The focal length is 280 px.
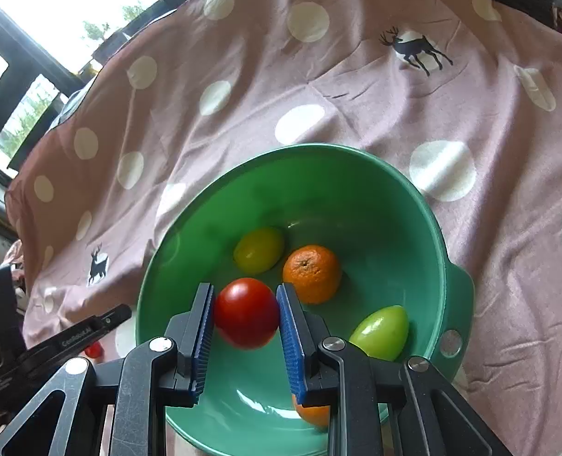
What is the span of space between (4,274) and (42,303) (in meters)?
0.453

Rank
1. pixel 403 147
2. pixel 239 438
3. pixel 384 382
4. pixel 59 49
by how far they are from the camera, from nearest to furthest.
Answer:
pixel 384 382 < pixel 239 438 < pixel 403 147 < pixel 59 49

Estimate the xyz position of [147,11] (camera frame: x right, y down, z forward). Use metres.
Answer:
(-0.505, -0.870, 0.798)

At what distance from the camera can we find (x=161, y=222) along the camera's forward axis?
0.305 metres

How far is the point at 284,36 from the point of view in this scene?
361mm

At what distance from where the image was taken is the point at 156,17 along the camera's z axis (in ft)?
2.710

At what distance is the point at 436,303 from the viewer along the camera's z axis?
0.113 meters

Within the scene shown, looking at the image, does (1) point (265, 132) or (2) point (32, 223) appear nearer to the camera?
(1) point (265, 132)

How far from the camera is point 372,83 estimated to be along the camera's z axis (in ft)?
0.997

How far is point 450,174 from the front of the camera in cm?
20.6

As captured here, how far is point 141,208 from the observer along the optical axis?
1.312 ft

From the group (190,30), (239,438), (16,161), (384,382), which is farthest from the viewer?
(16,161)

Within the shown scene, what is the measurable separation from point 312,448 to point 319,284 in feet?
0.341

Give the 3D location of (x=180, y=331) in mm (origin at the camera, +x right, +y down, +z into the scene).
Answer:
(-32, 34, 84)

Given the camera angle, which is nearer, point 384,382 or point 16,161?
point 384,382

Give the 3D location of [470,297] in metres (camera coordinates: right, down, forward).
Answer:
(0.086, 0.031, 0.104)

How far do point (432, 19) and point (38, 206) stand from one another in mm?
878

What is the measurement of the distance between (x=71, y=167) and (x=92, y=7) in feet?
2.816

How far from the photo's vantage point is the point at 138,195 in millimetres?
419

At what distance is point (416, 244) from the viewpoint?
0.501 feet

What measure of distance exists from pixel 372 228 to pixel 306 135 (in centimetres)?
13.9

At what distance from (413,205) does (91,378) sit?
0.504ft
